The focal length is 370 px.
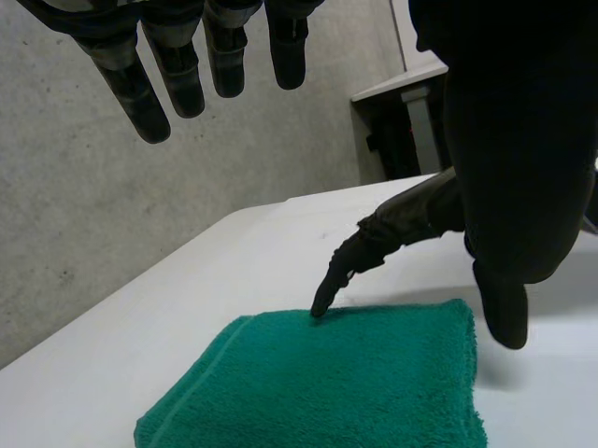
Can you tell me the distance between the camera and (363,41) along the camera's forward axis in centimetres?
191.2

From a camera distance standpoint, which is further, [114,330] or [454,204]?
[114,330]

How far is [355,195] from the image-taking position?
2.410 ft

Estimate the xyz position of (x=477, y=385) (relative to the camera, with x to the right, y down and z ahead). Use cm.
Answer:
(12.1, 10.8, 24.8)

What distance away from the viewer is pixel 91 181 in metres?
0.67

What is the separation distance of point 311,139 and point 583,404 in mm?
1233

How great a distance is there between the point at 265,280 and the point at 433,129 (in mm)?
1315

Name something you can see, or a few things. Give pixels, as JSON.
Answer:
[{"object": "towel", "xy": [327, 383]}]

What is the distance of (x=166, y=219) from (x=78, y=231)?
189mm

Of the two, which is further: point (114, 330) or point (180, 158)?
point (180, 158)

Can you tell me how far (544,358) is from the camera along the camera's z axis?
24.9 cm

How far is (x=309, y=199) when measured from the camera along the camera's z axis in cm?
81.5

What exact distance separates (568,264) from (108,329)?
57.3 cm

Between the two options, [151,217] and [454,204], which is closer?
[454,204]

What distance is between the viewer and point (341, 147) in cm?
156.9

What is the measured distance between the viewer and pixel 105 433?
32.4 centimetres

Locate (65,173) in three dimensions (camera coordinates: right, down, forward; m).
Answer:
(-0.410, -0.095, 0.638)

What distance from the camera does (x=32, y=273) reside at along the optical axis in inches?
22.86
